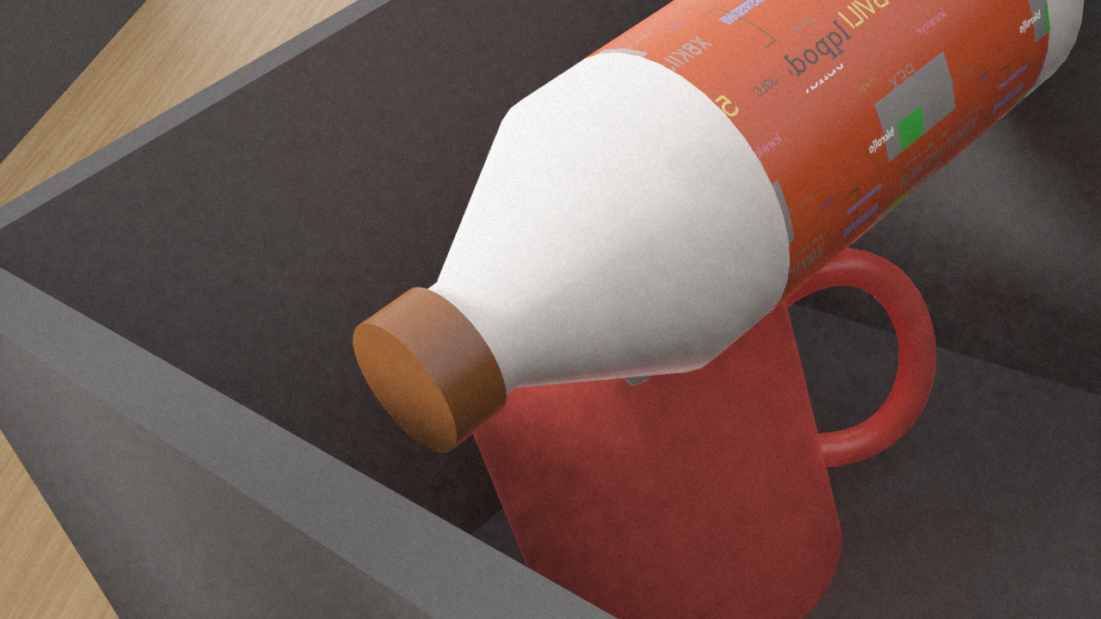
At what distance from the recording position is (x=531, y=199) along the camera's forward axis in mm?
279

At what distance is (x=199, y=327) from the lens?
1.245ft

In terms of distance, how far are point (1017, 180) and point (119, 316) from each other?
0.248 m

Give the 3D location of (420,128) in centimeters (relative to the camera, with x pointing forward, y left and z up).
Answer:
(41.1, 3.7, 5.2)

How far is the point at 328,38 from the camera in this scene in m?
0.384

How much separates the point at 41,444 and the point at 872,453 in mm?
220

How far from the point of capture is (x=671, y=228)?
27.4 cm

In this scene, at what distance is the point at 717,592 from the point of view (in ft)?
1.229

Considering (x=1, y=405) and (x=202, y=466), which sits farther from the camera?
(x=1, y=405)

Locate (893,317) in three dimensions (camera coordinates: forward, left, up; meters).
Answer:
(0.384, -0.091, -0.002)

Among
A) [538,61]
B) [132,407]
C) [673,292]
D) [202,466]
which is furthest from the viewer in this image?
[538,61]

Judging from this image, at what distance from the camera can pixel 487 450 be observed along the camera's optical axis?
1.230 feet

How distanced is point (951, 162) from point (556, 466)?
0.157 metres

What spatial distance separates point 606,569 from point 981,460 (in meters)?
0.125

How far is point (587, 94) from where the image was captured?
0.284 meters

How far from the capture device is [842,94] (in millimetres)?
295

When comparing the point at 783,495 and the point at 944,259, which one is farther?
the point at 944,259
